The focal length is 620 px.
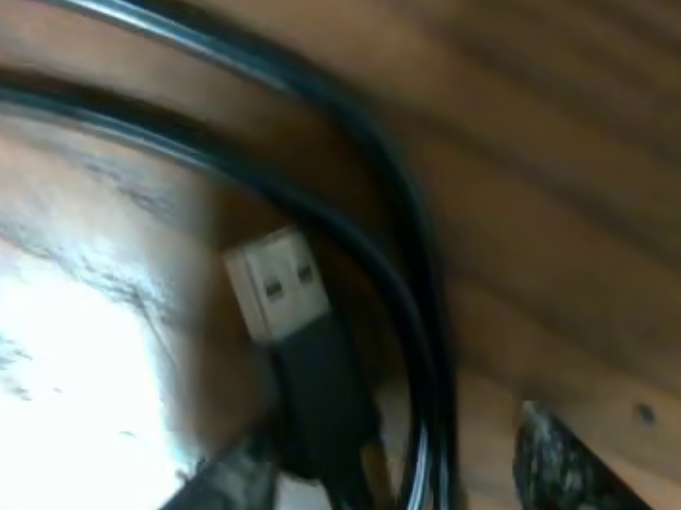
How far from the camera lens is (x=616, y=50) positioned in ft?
0.294

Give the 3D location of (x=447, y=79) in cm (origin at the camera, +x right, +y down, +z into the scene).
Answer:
(1.6, -2.5, 8.9)

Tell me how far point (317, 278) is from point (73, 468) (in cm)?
5.0

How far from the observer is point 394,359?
3.84 inches

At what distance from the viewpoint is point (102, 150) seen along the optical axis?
88mm

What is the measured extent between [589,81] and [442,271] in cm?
3.6

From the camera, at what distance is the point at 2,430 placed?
0.319 ft

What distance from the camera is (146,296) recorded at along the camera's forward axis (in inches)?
3.69

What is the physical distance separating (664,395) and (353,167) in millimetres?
67

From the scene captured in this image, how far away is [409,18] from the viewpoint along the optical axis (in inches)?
3.42

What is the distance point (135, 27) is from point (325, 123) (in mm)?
28

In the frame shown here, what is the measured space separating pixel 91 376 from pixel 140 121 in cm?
3.9

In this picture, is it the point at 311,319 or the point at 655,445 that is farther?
the point at 655,445

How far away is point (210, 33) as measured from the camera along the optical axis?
8.4 centimetres

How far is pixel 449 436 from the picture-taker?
9.9 cm

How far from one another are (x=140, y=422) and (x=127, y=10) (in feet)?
0.197

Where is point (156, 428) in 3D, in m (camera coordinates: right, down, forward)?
(-0.028, 0.027, 0.099)

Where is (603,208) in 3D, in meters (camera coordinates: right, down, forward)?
(0.041, -0.007, 0.095)

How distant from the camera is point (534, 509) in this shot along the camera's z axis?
0.266 ft
